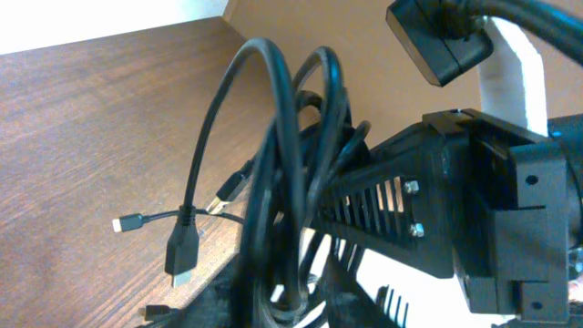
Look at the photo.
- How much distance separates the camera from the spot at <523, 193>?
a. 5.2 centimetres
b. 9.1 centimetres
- b. 9.1 centimetres
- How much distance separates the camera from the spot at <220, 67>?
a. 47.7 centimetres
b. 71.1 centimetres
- b. 71.1 centimetres
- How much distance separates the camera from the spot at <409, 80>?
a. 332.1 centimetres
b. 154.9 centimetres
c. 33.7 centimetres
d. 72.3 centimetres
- d. 72.3 centimetres
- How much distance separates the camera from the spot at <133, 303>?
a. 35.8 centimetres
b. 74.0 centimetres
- a. 35.8 centimetres
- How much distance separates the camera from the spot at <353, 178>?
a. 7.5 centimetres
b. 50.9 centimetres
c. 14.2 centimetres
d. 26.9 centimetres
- c. 14.2 centimetres
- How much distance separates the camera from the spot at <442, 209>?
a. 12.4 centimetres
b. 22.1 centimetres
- a. 12.4 centimetres
